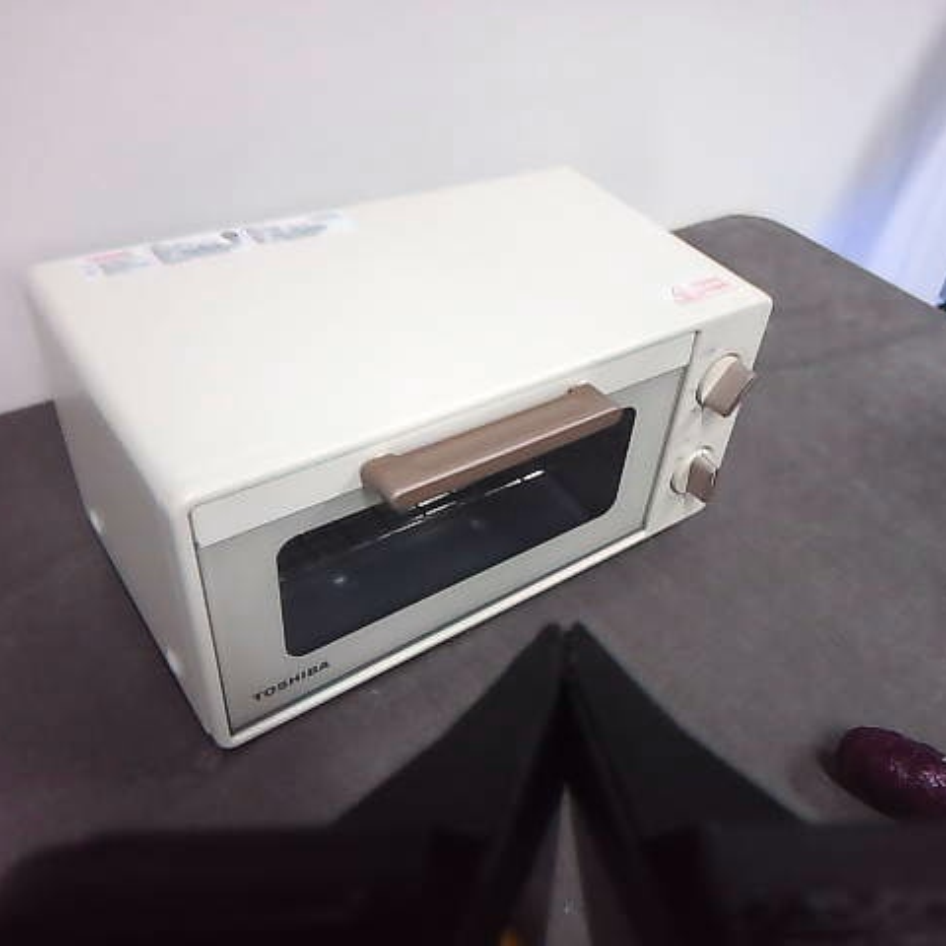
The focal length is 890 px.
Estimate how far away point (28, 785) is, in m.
0.47
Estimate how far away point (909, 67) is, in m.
1.22
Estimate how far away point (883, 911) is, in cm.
5.1
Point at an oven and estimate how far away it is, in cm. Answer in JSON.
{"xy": [410, 426], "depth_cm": 40.6}
